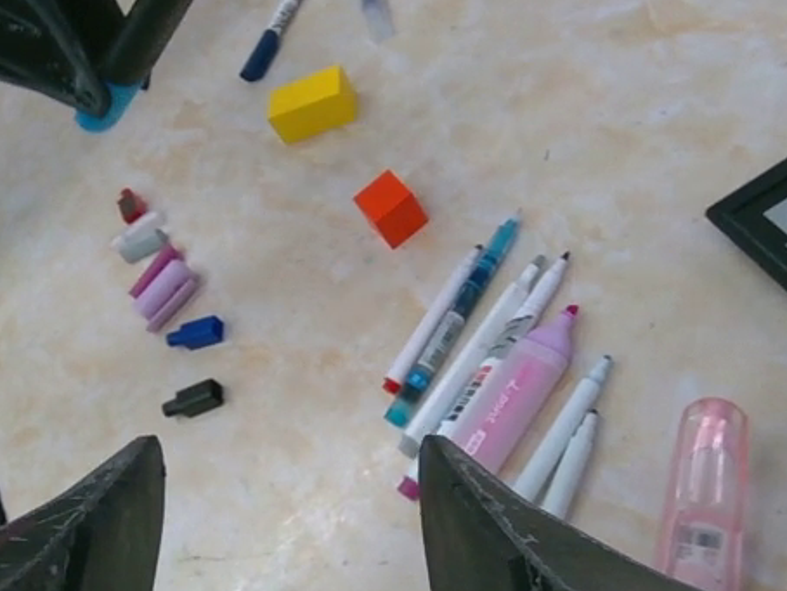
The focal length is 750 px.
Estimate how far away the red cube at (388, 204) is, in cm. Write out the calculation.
Physical size: about 3.4 cm
Endpoints: (371, 184), (413, 234)
Apparent size = sqrt((413 - 371)^2 + (234 - 184)^2) = 65 px
Distance = focal length * physical size / apparent size = 750 * 3.4 / 65 = 39.2 cm
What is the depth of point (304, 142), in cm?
47.6
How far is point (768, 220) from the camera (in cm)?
29.1
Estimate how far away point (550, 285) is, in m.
0.339
